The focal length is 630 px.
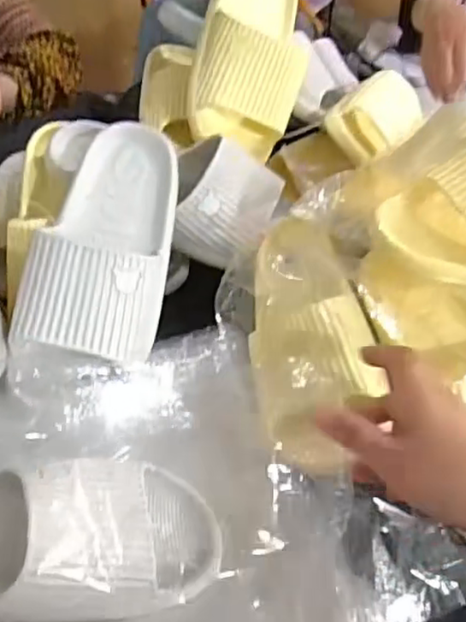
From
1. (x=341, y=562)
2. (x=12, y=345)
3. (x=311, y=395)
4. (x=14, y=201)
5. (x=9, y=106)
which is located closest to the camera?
(x=341, y=562)

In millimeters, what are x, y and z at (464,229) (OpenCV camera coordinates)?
(159, -55, 450)

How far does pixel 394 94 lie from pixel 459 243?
287 millimetres

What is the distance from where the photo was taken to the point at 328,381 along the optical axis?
17.85 inches

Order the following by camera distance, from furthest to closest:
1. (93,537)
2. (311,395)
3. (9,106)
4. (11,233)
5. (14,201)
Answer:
(9,106) → (14,201) → (11,233) → (311,395) → (93,537)

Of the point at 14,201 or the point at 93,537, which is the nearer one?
the point at 93,537

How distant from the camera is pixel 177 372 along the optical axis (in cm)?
51.3

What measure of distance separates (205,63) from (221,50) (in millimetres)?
19

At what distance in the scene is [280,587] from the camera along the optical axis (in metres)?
0.397

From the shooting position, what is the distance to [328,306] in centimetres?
47.9

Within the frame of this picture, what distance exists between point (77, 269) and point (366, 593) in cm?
31.5

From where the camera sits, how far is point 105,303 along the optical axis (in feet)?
1.631

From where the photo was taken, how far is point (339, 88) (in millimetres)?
772

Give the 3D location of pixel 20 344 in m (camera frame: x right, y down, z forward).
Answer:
(-0.173, 0.027, 0.507)

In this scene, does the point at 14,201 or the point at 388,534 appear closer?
the point at 388,534

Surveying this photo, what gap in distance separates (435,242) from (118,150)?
288mm

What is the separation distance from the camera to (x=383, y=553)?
0.426 meters

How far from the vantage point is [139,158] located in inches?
22.87

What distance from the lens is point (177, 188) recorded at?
1.915 feet

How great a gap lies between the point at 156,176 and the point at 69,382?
210 millimetres

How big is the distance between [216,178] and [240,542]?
12.83 inches

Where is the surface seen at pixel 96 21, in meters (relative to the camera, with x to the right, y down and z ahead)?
(-0.461, -0.961, 2.197)
